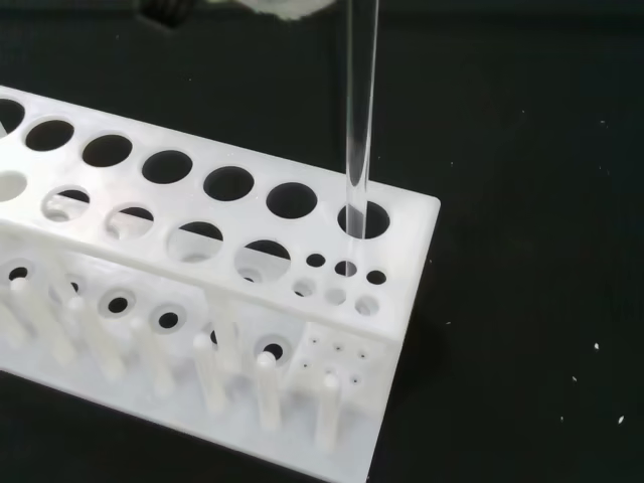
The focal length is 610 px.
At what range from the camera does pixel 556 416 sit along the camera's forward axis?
297mm

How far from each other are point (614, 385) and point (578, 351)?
2.3 centimetres

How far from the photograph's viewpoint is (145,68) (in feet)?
1.43

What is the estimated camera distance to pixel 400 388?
0.993ft

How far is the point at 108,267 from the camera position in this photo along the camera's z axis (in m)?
0.33

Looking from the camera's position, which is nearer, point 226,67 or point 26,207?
point 26,207

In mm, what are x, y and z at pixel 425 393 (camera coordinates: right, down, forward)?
(49, 74, 301)

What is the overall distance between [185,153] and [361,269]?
3.81 inches

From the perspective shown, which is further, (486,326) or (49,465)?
(486,326)

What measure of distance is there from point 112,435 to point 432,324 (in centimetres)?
16.5

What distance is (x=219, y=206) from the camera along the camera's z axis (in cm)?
25.2

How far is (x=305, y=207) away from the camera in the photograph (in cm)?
36.4

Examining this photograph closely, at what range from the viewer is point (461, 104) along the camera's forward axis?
1.386 feet

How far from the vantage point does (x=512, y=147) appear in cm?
40.0

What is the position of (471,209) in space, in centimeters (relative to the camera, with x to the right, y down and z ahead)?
(8.8, -2.0, 36.9)

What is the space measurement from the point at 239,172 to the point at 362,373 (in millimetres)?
109

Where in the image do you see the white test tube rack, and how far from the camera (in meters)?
(230, 272), 0.233 meters

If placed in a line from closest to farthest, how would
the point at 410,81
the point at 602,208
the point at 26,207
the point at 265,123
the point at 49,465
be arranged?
the point at 26,207 < the point at 49,465 < the point at 602,208 < the point at 265,123 < the point at 410,81

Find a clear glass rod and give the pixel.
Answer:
[360,101]
